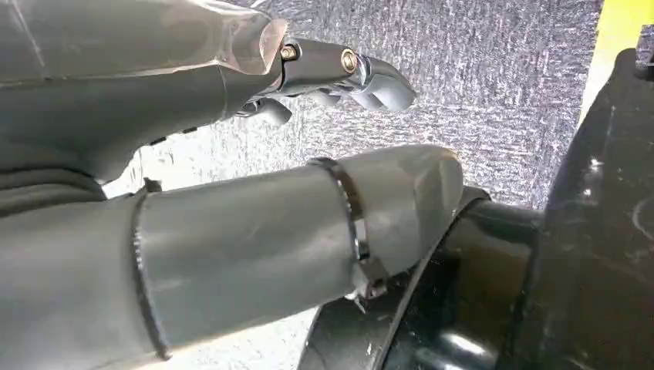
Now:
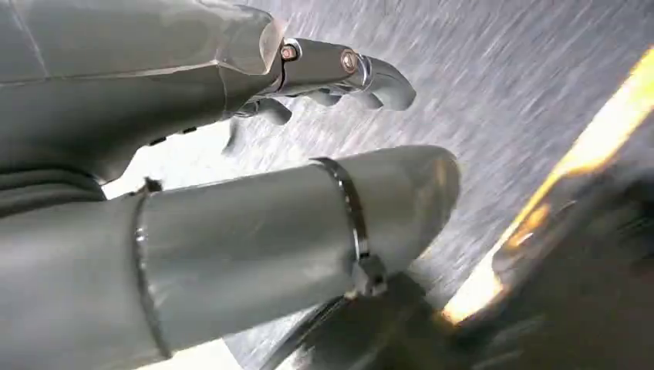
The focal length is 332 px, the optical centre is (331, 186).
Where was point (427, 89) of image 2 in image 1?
[417, 118]
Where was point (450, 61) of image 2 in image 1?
[427, 86]
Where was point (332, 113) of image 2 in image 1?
hidden
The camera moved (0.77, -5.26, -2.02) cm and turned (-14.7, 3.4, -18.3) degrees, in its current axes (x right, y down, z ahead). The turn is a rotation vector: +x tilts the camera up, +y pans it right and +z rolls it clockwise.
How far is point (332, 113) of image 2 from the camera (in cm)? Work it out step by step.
In image 1: hidden, so can't triangulate
Estimated depth ≈ 76.5 cm
